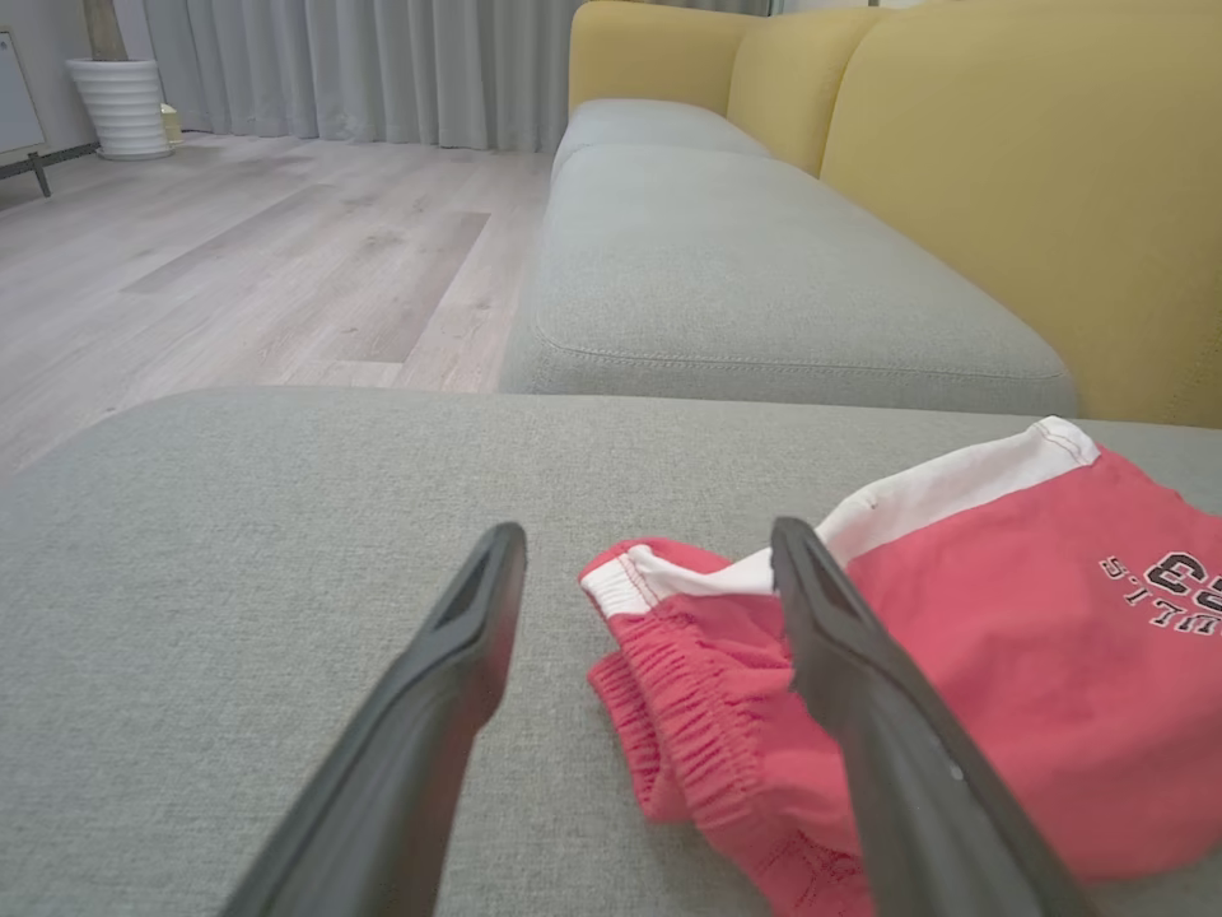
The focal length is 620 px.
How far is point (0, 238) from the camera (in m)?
1.633
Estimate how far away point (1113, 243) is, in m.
0.607
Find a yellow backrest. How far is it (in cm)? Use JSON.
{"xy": [1167, 163], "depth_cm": 55.2}
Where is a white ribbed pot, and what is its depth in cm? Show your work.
Position in the image: (120, 93)
Edge pixels: (90, 113), (161, 101)
Size in the image = √((161 − 90)² + (113 − 101)²) = 72 px
Physical size ≈ 27.8 cm
Distance = focal length × physical size / size in the image = 620 × 27.8 / 72 = 239.4 cm
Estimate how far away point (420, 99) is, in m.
3.143
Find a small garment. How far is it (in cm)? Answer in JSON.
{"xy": [1122, 645], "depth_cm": 20.0}
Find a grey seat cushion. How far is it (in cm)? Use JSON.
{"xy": [110, 657], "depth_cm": 20.6}
